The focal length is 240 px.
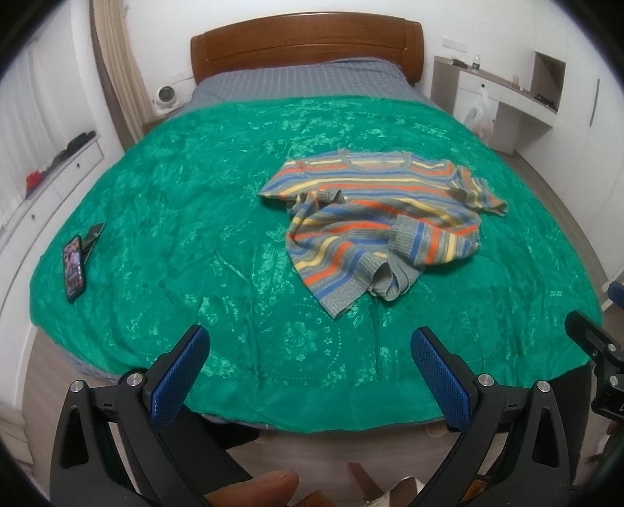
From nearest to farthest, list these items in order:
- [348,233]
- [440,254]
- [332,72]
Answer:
[440,254]
[348,233]
[332,72]

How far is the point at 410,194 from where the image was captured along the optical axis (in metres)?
0.43

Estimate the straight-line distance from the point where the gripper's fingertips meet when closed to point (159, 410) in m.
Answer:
0.09

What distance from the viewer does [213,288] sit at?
1.045 ft

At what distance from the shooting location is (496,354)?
0.24m

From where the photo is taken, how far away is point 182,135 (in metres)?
0.77

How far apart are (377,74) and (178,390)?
69.38 inches

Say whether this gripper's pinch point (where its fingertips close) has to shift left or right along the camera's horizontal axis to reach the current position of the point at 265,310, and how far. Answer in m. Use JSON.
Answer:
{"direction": "left", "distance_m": 0.055}

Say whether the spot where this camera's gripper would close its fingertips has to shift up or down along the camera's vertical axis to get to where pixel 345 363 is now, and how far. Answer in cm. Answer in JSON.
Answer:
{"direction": "down", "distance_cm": 8.5}

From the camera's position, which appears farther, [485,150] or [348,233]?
[485,150]

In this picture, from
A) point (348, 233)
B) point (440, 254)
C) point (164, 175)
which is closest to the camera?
point (440, 254)

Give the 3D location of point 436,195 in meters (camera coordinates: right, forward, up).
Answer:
(0.258, 0.425, 0.129)

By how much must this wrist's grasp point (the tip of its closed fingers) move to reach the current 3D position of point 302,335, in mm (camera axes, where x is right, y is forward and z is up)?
(-8, 146, -56)

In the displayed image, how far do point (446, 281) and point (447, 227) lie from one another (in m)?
0.11

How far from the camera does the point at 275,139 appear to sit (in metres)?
0.62

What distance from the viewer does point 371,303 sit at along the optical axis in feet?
0.95

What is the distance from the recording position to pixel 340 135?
625mm

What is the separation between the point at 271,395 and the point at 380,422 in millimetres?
134

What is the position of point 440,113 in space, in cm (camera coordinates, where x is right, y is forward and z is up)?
(60.3, 83.5, 67.2)

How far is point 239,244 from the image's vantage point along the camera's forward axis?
36.4 centimetres

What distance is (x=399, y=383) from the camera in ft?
0.78

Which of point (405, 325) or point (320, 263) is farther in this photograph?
point (320, 263)

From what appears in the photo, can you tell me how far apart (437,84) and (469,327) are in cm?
208.1

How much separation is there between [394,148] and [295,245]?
0.43m

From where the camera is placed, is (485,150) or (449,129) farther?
(449,129)

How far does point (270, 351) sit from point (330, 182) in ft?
1.11

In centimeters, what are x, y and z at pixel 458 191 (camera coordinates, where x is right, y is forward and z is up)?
(30.7, 41.4, 14.0)
